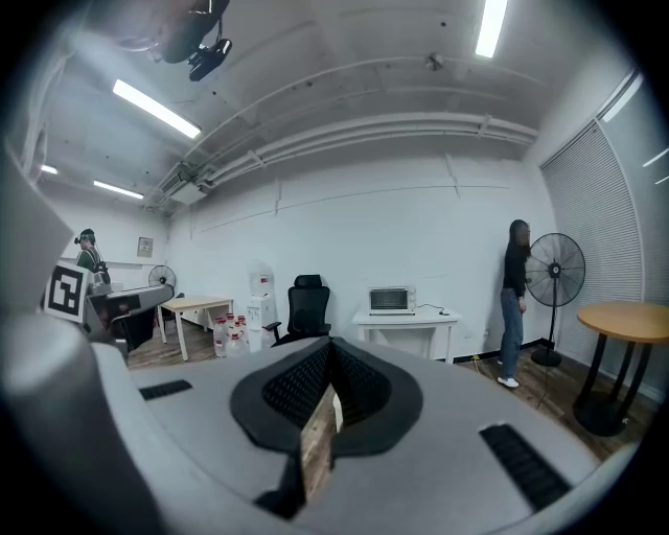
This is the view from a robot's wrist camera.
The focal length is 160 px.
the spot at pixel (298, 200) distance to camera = 2.14 metres
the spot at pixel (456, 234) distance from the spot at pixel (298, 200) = 2.08 metres
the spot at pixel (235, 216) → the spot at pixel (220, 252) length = 0.72 metres
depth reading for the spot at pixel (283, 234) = 2.16 metres
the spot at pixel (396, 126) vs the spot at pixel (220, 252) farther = the spot at pixel (220, 252)
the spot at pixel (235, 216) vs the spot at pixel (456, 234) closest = the spot at pixel (456, 234)
